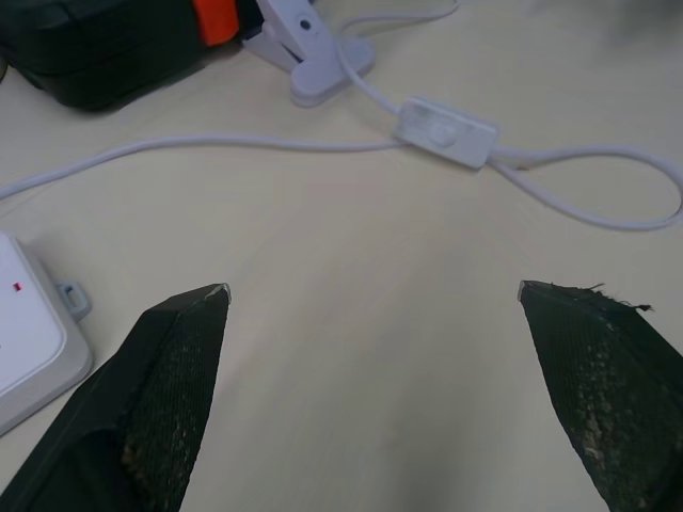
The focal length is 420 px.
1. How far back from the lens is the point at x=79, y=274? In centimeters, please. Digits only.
21.1
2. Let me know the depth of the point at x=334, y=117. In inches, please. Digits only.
10.9
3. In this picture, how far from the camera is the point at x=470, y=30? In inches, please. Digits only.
13.3
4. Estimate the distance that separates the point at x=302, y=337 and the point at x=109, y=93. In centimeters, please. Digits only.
22.6
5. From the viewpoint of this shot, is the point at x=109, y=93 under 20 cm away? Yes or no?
no
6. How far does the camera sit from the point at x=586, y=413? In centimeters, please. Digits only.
7.6
